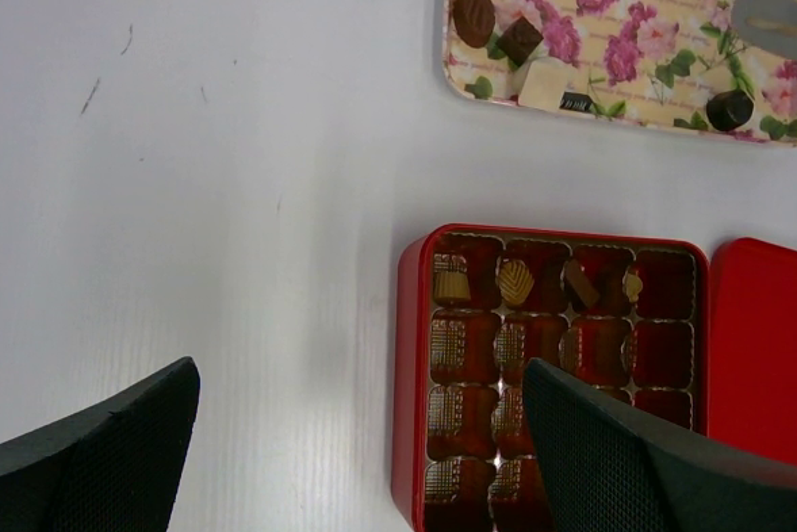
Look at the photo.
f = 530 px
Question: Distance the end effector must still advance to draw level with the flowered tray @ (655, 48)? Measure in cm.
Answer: 30.5

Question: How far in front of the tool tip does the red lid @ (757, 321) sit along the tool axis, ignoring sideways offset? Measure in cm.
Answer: 15.8

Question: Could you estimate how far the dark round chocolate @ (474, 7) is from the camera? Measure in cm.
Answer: 34.5

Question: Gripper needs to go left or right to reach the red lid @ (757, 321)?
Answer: right

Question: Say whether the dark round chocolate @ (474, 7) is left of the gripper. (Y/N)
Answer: N.

